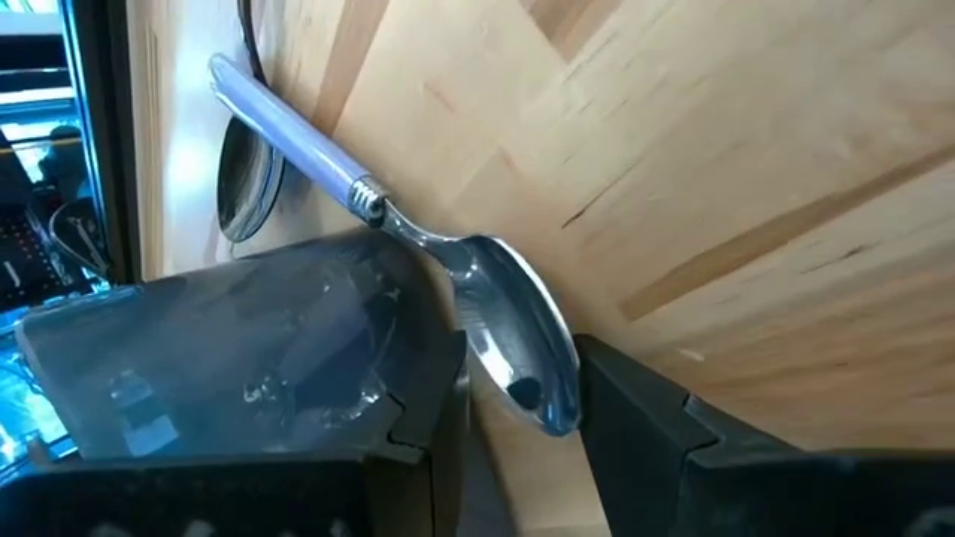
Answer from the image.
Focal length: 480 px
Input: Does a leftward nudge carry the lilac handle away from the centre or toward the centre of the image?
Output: away from the centre
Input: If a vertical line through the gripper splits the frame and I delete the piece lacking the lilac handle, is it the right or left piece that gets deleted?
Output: right
